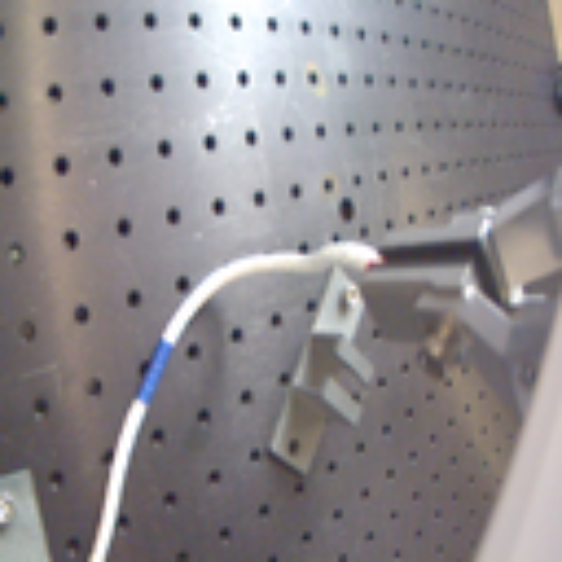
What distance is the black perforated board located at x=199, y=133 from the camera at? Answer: The camera is 22.2 centimetres from the black perforated board located at x=199, y=133.
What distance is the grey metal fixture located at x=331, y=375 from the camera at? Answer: The camera is 25.3 centimetres from the grey metal fixture located at x=331, y=375.
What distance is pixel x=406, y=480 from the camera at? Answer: The camera is 30.9 centimetres from pixel x=406, y=480.
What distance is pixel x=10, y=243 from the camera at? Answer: The camera is 17.0 centimetres from pixel x=10, y=243.
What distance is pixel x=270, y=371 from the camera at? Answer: The camera is 24.3 centimetres from pixel x=270, y=371.
